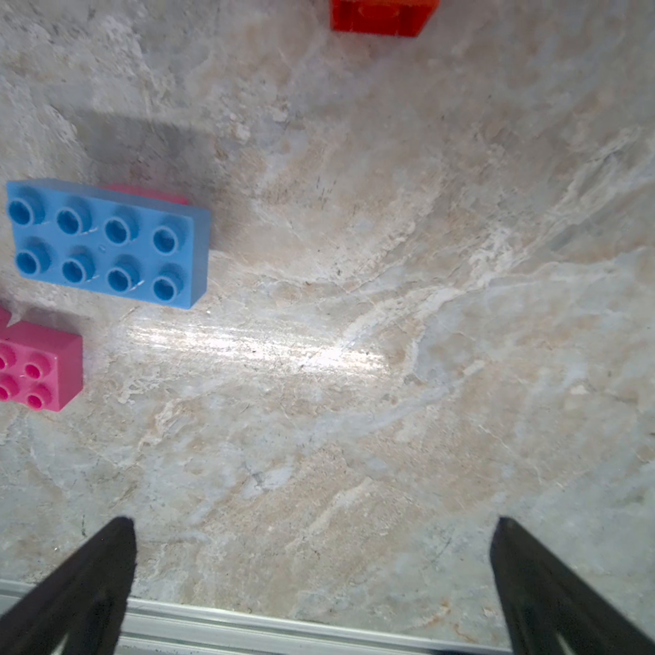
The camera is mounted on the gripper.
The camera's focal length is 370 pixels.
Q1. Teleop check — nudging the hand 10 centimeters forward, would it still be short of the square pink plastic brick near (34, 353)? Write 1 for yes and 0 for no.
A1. 0

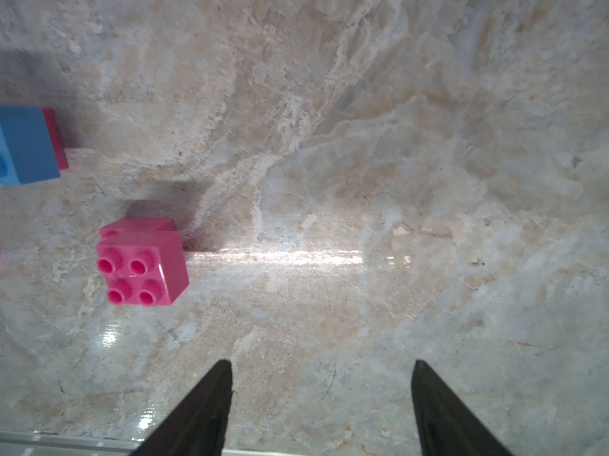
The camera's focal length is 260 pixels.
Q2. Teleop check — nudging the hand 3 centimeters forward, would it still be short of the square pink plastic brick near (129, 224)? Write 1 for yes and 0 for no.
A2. 1

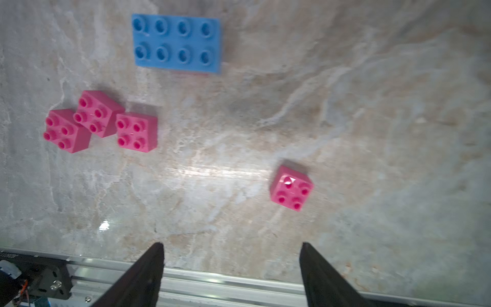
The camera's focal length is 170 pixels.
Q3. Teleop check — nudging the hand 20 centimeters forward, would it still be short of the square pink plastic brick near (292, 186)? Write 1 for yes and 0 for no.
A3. 0

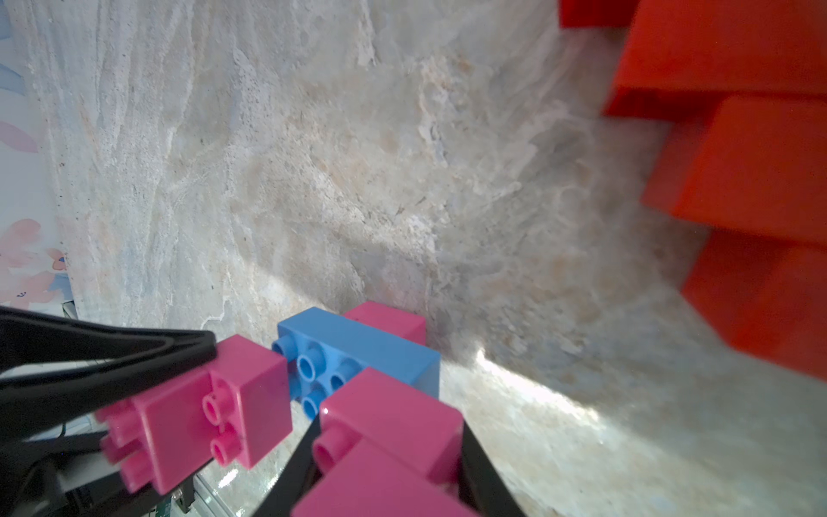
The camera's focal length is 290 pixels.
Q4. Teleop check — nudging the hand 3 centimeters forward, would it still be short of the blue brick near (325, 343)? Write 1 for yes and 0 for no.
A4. 0

